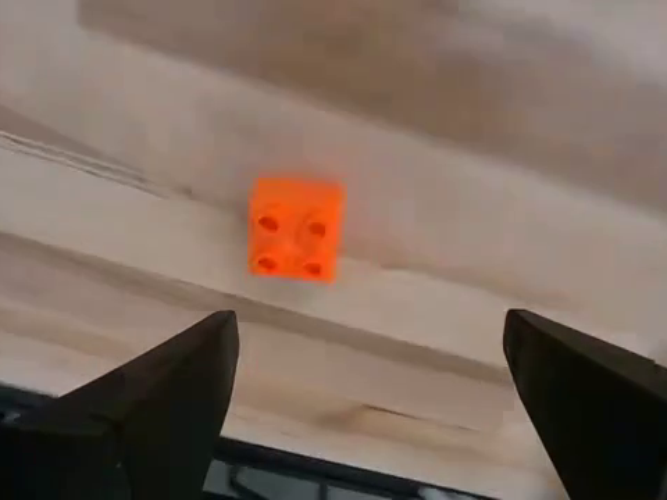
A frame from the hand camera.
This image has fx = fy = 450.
What's the actual width across the small orange cube?
[1] 30 mm
[2] 49 mm
Answer: [1] 30 mm
Give me the range from the camera to the small orange cube.
[1] 147 mm
[2] 279 mm
[3] 530 mm
Answer: [1] 147 mm
